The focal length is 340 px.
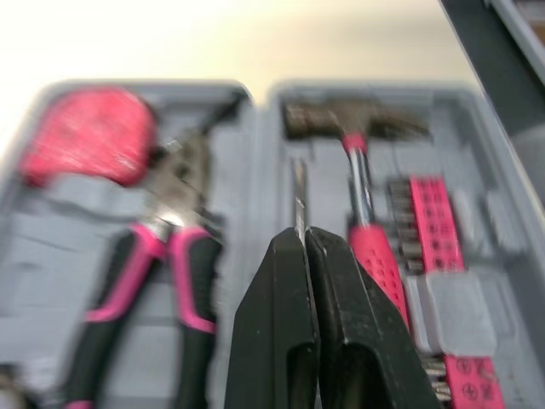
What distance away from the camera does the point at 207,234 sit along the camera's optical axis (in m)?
0.146

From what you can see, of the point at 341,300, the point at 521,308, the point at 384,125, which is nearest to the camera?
the point at 341,300

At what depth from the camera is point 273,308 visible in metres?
0.063

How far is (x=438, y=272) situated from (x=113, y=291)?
0.422 ft

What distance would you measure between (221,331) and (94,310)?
0.050 m

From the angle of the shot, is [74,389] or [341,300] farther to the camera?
[74,389]

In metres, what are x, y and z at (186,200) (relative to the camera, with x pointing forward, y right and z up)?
(0.155, -0.040, 0.002)

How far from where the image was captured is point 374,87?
7.15 inches

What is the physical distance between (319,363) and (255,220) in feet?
0.285

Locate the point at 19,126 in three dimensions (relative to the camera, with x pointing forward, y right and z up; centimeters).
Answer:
(20.1, -15.5, 4.7)

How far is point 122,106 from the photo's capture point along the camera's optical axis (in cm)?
17.7

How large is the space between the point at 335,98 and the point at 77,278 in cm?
15.2

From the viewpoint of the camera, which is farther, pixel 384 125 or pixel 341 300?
pixel 384 125

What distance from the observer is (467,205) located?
0.152 meters

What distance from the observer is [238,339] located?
6.1 centimetres

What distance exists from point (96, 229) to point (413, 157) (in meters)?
0.154

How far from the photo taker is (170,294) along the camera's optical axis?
13.7 centimetres

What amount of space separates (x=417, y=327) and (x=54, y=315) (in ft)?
0.472

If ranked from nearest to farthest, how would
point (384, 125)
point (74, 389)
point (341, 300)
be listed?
point (341, 300)
point (74, 389)
point (384, 125)

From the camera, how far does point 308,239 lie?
3.39 inches

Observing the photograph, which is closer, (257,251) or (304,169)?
(257,251)

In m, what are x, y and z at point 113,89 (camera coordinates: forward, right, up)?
(0.182, -0.087, 0.063)

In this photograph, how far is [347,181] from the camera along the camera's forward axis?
0.158 metres
